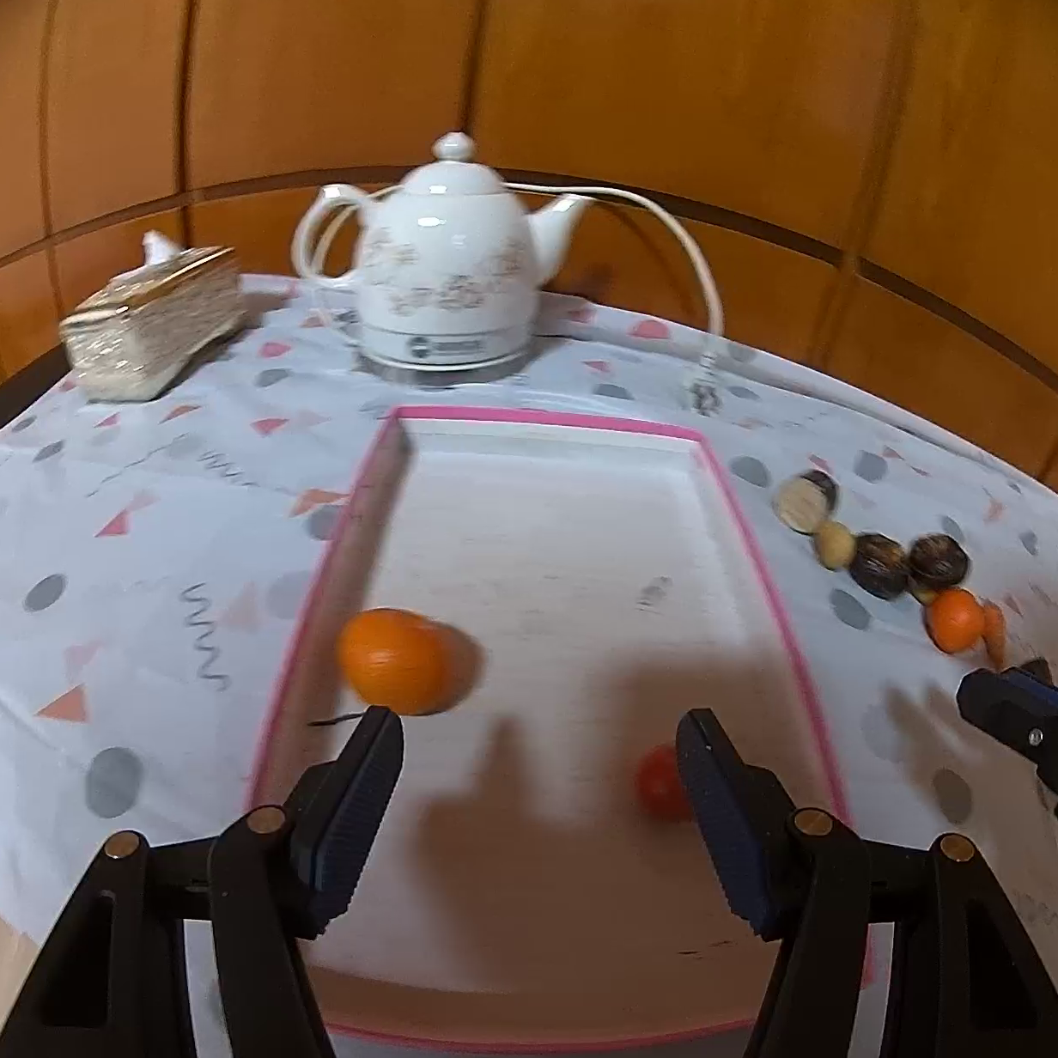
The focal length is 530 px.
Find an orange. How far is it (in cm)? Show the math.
Position in the image: (392, 652)
Edge pixels: (338, 661), (449, 661)
Apparent size = 449 - 338 = 111 px
Real size ≈ 3.8 cm
Distance = focal length × real size / apparent size = 530 × 3.8 / 111 = 18.1 cm
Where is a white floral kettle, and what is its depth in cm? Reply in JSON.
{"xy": [448, 268], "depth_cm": 32.1}
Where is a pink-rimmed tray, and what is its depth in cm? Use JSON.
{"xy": [525, 912], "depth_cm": 14.2}
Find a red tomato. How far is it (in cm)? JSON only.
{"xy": [663, 799], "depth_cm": 15.5}
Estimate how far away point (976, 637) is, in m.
0.23
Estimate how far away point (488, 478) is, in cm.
29.7
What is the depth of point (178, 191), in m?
0.42
